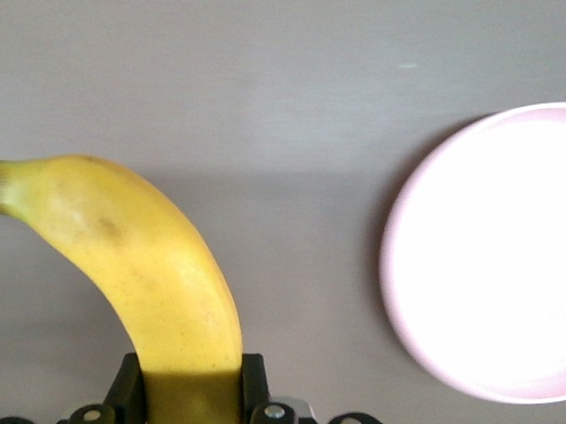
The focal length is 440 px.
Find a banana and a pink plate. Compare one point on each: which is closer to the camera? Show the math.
Banana: pixel (90, 206), depth ~ 13.4 cm
Pink plate: pixel (482, 257), depth ~ 29.3 cm
Compare the depths: 13.4 < 29.3
Answer: banana
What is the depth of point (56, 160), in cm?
14.4
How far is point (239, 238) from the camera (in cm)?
30.6
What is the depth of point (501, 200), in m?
0.287
